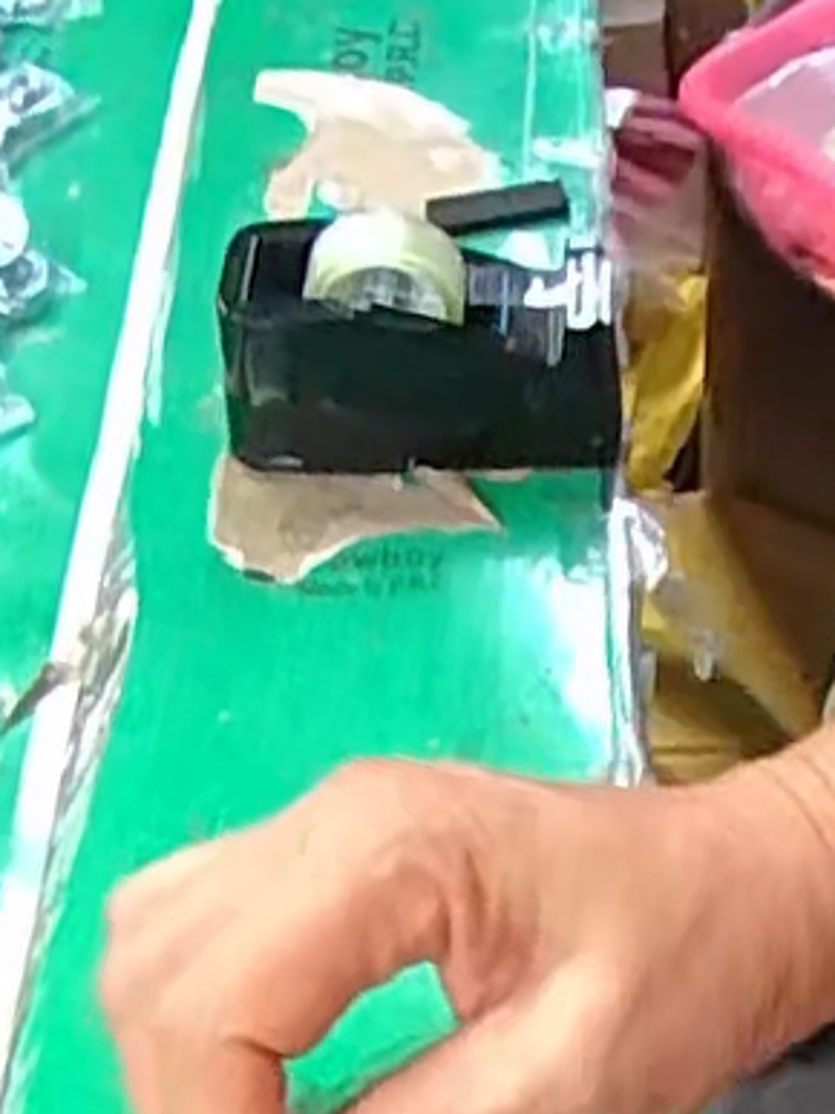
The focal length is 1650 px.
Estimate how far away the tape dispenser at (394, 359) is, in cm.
48.2
